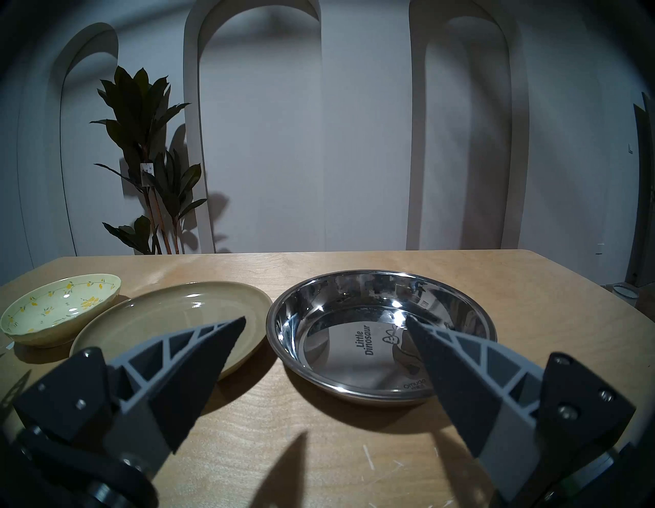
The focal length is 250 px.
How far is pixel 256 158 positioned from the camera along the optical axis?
61.16 inches

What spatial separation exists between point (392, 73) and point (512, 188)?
1096 mm

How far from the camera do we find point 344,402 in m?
0.175

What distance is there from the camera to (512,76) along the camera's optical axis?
4.420 feet

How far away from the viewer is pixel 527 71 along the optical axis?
120.2 centimetres

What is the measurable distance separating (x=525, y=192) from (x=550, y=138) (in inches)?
16.13

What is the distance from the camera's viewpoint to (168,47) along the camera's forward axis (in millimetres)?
1169

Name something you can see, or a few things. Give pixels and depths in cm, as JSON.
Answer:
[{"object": "steel plate", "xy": [375, 334], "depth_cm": 25.1}]

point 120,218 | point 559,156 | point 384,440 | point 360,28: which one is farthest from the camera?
point 120,218

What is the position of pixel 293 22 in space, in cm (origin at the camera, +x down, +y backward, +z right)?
(-141.0, -131.0, -18.5)

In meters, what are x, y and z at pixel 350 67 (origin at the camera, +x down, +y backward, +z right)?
(-1.003, -1.240, 0.144)

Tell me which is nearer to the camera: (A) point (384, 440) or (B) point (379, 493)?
(B) point (379, 493)

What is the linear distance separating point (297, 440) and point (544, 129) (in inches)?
80.44

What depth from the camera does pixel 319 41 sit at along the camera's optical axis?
52.94 inches

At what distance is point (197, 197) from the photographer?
1.521 m

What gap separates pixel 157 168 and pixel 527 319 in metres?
1.645

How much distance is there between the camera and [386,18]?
1.155 m
